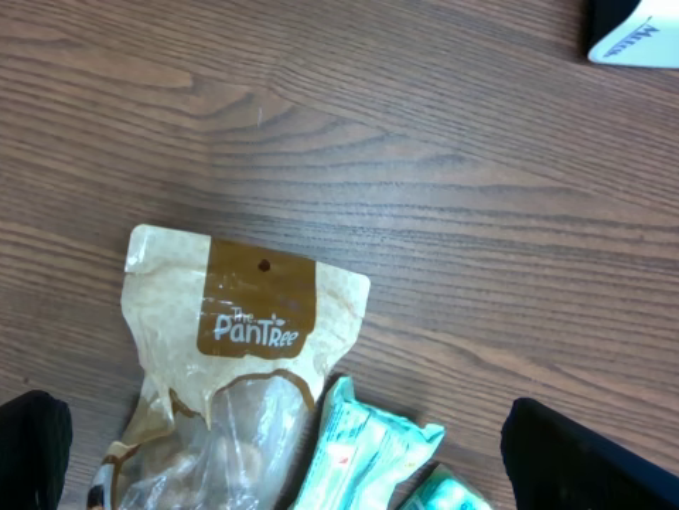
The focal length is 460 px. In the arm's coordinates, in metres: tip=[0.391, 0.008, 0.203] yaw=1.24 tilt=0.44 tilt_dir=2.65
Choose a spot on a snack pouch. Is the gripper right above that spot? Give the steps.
Snack pouch: pixel (244, 312)
Where the gripper would land: (258, 312)
Error right in the image ≈ -0.008 m
Error up in the image ≈ 0.001 m
Image right, in the arm's axes = (cos(yaw), sin(yaw)) = (cos(1.24), sin(1.24)) = (0.325, 0.946)
Image up, in the arm's axes = (-sin(yaw), cos(yaw)) = (-0.946, 0.325)
Move = error right · image right + error up · image up = -0.008 · (0.325, 0.946) + 0.001 · (-0.946, 0.325) = (-0.004, -0.007) m
New position = tip + move = (0.391, 0.008) + (-0.004, -0.007) = (0.387, 0.001) m
Distance to move = √((-0.004)² + (-0.007)²) = 0.008 m
Lined up (within 0.02 m)? 0.008 < 0.02, so yes
